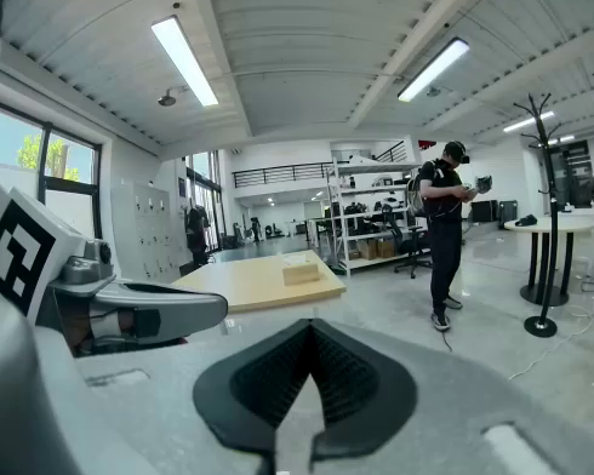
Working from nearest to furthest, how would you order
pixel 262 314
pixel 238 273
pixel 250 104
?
pixel 262 314
pixel 238 273
pixel 250 104

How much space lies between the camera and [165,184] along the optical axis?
3.189 metres

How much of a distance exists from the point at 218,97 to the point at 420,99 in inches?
123.93

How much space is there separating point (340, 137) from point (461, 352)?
3.661 metres

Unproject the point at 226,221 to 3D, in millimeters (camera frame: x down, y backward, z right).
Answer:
(-437, -4908, -1956)

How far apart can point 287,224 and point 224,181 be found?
7.186 ft

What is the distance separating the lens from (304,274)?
31.04 inches

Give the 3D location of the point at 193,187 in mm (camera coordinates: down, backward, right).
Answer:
(-1243, -4268, -2642)

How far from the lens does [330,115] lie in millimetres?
2834

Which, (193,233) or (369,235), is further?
(193,233)

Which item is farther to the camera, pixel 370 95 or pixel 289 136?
pixel 289 136

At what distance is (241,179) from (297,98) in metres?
2.996

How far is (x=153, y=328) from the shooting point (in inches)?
3.98

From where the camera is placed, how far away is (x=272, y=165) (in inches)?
193.13

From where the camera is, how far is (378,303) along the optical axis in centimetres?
184.7

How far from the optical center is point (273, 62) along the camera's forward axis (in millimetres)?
1550

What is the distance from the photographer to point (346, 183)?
9.378 feet

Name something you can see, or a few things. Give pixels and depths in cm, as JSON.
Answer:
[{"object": "box", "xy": [301, 270], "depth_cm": 78.8}]
